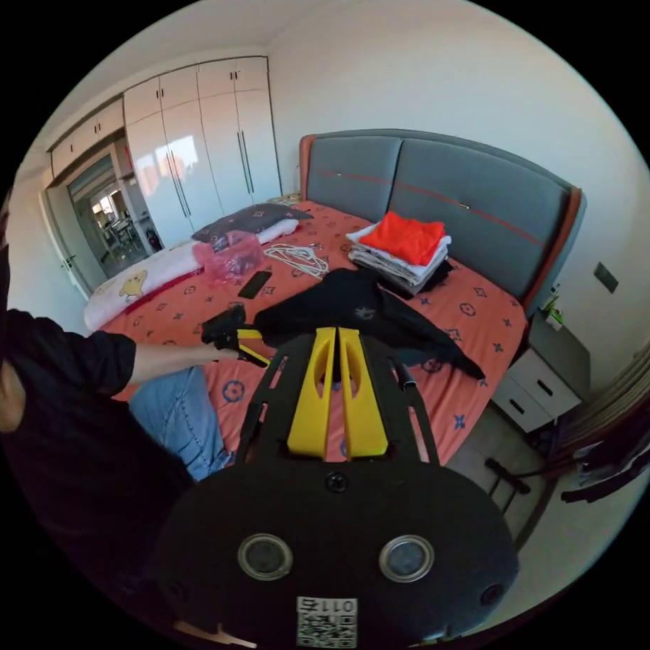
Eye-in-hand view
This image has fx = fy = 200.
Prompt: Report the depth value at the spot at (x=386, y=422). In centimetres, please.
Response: Its depth is about 6.4 centimetres.

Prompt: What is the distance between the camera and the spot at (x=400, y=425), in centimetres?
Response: The spot at (x=400, y=425) sits about 6.3 centimetres away.

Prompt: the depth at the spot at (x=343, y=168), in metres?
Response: Roughly 1.183 metres from the viewpoint.

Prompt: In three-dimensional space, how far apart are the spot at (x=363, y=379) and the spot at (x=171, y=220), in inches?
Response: Straight line: 102.2 inches.

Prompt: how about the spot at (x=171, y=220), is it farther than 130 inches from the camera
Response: no

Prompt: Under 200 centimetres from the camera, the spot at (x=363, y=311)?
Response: yes

